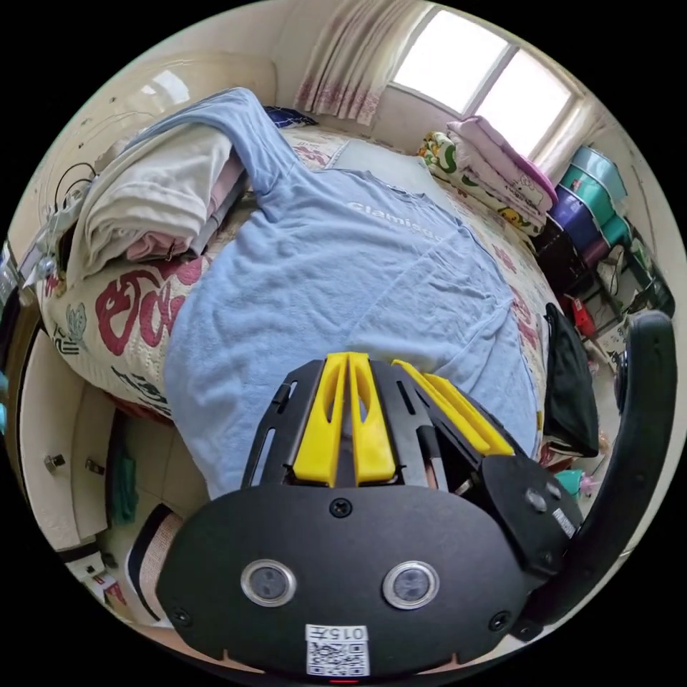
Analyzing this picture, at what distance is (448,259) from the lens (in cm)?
36.2

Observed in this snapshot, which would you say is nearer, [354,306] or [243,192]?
[354,306]

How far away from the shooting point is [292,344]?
0.200 m

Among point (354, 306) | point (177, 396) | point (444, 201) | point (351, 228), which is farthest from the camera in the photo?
point (444, 201)

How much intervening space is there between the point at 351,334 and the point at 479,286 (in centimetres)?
33.0

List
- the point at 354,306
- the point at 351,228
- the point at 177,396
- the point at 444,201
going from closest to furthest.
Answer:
the point at 177,396 → the point at 354,306 → the point at 351,228 → the point at 444,201

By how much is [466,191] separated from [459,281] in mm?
1146

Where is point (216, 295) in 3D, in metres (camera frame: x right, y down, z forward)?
(-0.148, -0.062, 0.198)

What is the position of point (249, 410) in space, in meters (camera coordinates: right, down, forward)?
(-0.086, 0.054, 0.163)

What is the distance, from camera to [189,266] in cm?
21.2

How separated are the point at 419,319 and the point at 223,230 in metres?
0.352

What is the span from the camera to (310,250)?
264mm

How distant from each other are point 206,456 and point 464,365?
1.089ft

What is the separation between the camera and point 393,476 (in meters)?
0.061

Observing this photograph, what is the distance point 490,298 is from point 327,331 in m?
0.373

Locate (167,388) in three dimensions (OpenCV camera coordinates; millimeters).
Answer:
(-189, 41, 161)

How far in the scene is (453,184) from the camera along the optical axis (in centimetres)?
88.2

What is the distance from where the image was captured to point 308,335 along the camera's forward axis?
20.9cm

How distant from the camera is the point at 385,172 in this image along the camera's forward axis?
1.836 ft

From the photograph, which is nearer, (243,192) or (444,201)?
(243,192)

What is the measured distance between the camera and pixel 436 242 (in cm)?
37.9

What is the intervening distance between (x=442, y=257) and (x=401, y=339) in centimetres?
24.3

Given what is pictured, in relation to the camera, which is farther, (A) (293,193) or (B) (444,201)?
(B) (444,201)
